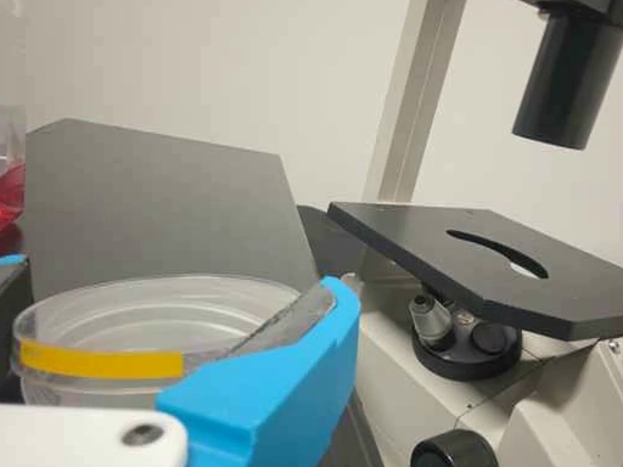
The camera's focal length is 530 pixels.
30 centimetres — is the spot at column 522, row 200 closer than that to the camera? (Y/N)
N.

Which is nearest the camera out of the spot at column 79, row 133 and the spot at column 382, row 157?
The spot at column 382, row 157 is closer to the camera.

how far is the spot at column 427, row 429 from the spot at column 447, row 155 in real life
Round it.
Close to 51 centimetres.

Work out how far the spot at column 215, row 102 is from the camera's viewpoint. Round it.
Approximately 88 centimetres.

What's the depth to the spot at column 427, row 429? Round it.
It's 32 centimetres away.

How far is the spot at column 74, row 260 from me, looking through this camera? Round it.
It's roughly 27 centimetres from the lens.

